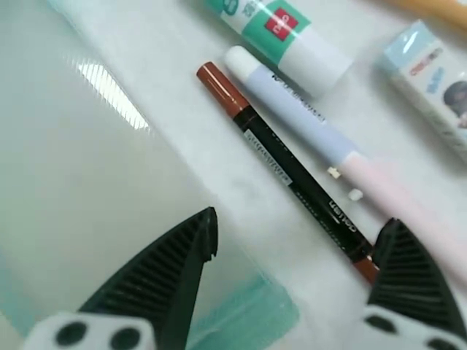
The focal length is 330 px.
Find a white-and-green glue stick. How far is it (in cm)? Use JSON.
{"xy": [281, 33], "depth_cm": 13.5}
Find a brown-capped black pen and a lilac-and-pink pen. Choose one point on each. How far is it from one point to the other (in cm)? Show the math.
Brown-capped black pen: at (284, 168), depth ≈ 14.1 cm
Lilac-and-pink pen: at (306, 117), depth ≈ 13.8 cm
Difference across the image ≈ 2.3 cm
Depth difference = 14.1 - 13.8 = 0.3 cm
Total distance = √(difference across the image² + depth difference²) = √(2.3² + 0.3²) = 2.3 cm
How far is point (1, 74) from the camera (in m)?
0.17
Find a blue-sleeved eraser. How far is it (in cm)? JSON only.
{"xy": [430, 73], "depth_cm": 12.7}
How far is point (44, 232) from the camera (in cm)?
17.9
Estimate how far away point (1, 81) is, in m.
0.17
